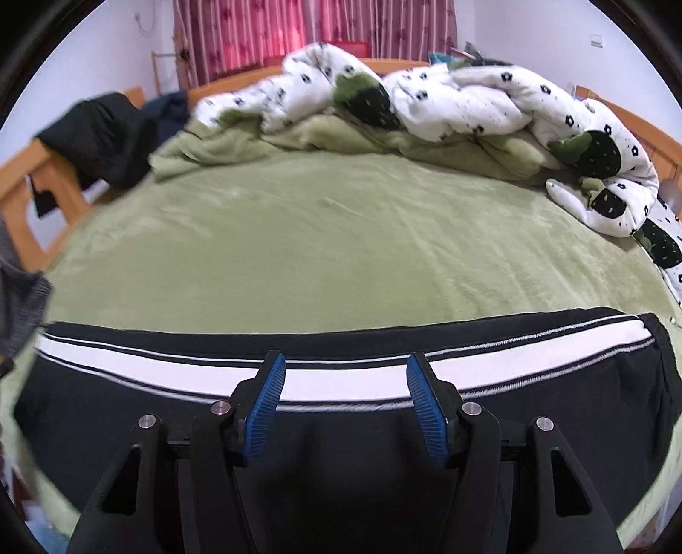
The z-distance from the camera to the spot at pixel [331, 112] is 557 millimeters.
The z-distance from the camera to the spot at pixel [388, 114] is 506 millimeters.
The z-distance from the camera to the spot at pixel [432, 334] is 216 millimeters.
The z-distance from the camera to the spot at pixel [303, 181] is 481 millimeters.
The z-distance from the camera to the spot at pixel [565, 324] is 190 millimeters.
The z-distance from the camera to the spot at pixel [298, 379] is 202 millimeters.
